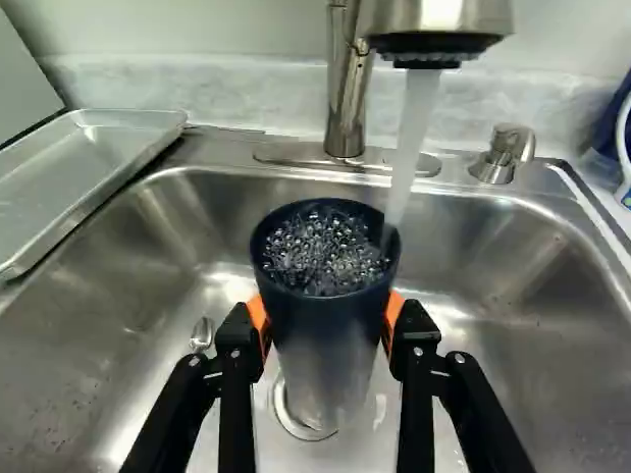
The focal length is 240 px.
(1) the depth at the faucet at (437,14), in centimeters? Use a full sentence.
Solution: The faucet at (437,14) has a depth from the camera of 7.2 cm.
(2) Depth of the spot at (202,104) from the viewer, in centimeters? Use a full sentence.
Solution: In camera coordinates, the spot at (202,104) has a depth of 41.4 cm.
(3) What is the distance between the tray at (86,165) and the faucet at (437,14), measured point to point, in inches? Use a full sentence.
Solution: The tray at (86,165) and the faucet at (437,14) are 19.0 in apart.
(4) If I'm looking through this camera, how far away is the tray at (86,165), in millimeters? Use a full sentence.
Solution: Relative to the camera, the tray at (86,165) sits at a depth of 372 mm.
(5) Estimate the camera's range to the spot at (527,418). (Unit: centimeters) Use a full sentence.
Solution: The spot at (527,418) appears at a camera distance of 26.0 cm.
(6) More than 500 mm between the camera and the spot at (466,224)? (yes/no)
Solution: no
